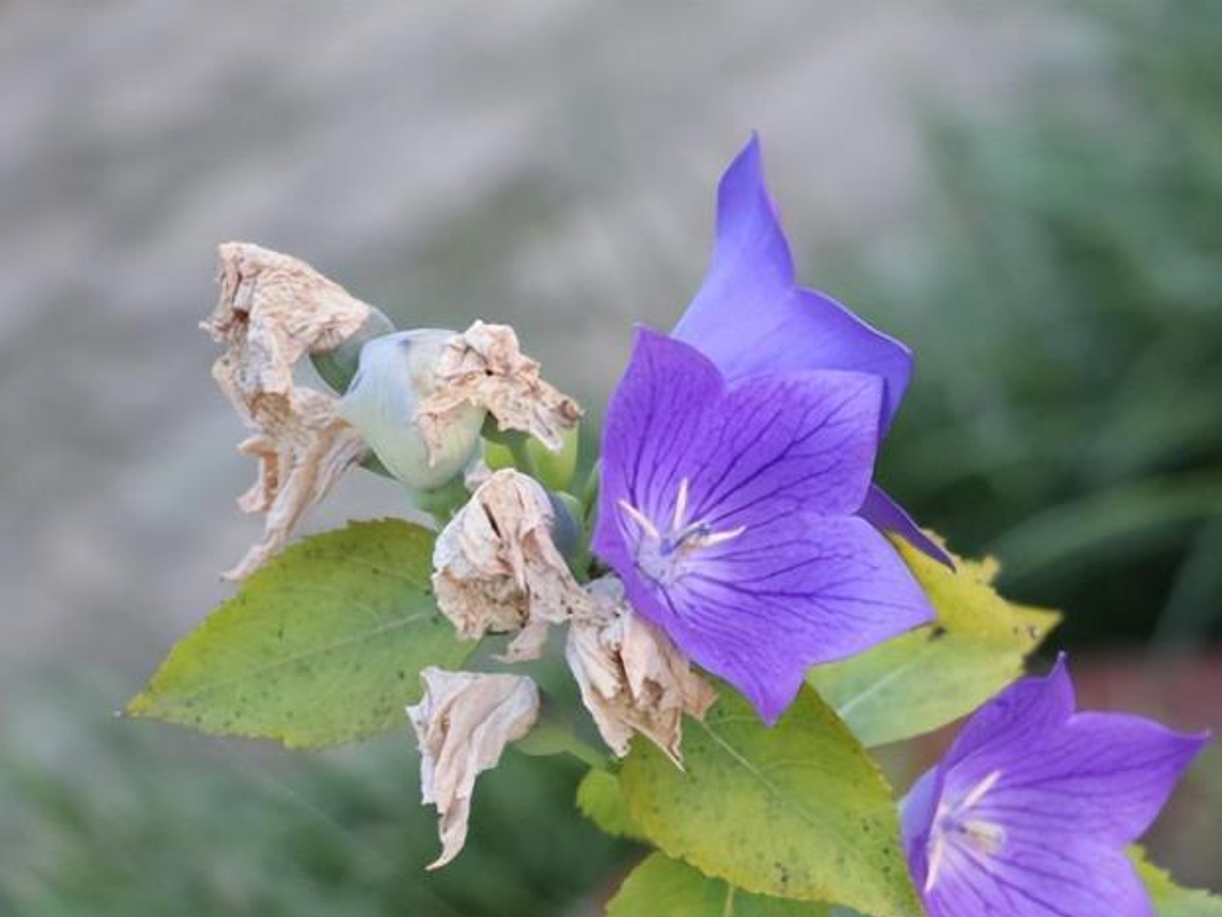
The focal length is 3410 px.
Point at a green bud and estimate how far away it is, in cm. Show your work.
Position in the image: (398, 404)
Edge pixels: (378, 337), (437, 487)
Size in pixels = sqrt((437 - 378)**2 + (487 - 337)**2) = 161 px
Physical size ~ 2.0 cm
Distance = focal length * physical size / size in pixels = 3410 * 2.0 / 161 = 42.4 cm
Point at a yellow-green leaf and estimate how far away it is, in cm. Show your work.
Position in the image: (313, 642)
Edge pixels: (128, 713), (427, 587)
Size in pixels = sqrt((427 - 128)**2 + (713 - 587)**2) = 324 px
Physical size ~ 4.1 cm
Distance = focal length * physical size / size in pixels = 3410 * 4.1 / 324 = 43.2 cm
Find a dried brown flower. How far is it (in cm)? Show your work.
Position in the image: (266, 388)
Edge pixels: (274, 254), (286, 542)
Size in pixels = sqrt((286 - 274)**2 + (542 - 254)**2) = 288 px
Physical size ~ 3.6 cm
Distance = focal length * physical size / size in pixels = 3410 * 3.6 / 288 = 42.6 cm
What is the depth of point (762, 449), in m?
0.43
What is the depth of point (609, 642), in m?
0.41
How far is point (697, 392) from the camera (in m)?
0.42
